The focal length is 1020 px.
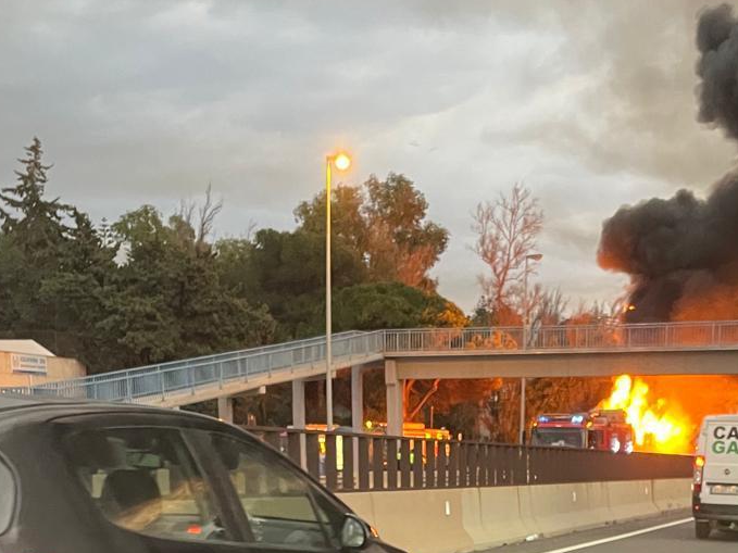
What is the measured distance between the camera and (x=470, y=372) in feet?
156

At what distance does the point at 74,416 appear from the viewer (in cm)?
374

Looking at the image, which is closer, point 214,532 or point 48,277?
point 214,532

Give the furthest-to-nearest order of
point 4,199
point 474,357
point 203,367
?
point 474,357 → point 203,367 → point 4,199

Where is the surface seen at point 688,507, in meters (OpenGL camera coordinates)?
(9.28, -6.72, -29.12)

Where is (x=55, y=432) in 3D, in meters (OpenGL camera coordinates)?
(-1.09, -0.54, -3.58)

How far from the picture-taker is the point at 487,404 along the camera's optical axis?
211 feet

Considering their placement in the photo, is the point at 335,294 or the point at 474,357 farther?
the point at 335,294

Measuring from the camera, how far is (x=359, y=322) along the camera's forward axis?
178 ft

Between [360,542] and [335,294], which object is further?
[335,294]

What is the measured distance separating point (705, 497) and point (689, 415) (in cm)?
4739

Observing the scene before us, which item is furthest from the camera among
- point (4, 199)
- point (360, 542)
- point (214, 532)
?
point (4, 199)

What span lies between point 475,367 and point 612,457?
23.4 meters

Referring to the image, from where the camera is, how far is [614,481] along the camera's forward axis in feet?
76.8

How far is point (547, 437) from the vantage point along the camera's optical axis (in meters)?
37.9

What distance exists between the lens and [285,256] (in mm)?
62435

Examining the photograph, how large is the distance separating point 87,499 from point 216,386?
37388 millimetres

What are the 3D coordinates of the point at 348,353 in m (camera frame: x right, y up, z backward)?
(-0.95, -3.64, -47.88)

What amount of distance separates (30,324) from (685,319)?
3643cm

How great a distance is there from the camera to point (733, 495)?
16.6 m

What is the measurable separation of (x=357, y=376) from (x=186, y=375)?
12.5 meters

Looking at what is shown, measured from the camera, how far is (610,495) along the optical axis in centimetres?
2265

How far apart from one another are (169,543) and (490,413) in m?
62.3
